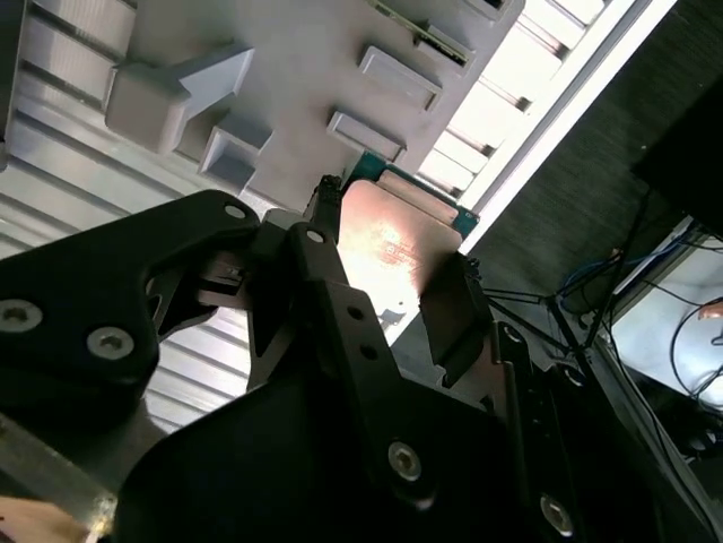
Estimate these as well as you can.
quick check: the cpu at x=391, y=232 or pixel x=658, y=136 closer to cam?
a. the cpu at x=391, y=232 b. pixel x=658, y=136
a

Find out if pixel x=101, y=52 is farther than 40 cm from the camera
a. Yes b. No
b

From the camera's point of view, is pixel x=34, y=110 more than 70 cm away?
a. Yes b. No
b

Which is further into the scene, pixel x=367, y=471 or pixel x=523, y=125?
a. pixel x=367, y=471 b. pixel x=523, y=125
b

What is the depth value of pixel x=696, y=278?
a. 232.2 cm b. 61.0 cm c. 119.0 cm
c

From this vantage point, how far off is pixel x=398, y=428?
a. 3.5 cm b. 6.6 cm
b

Judging from the image, how far is pixel x=34, y=110 from the cpu at x=391, y=232?
a. 14.0 cm b. 51.9 cm c. 33.5 cm d. 21.7 cm
c

